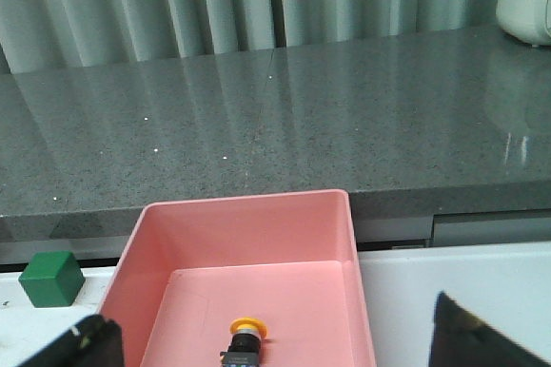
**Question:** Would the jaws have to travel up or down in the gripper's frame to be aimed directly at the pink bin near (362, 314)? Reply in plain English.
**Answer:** You'd move down.

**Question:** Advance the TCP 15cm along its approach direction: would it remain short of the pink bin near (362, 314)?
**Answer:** yes

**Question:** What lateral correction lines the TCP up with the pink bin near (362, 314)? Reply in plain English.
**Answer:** 7.5cm to the right, more or less.

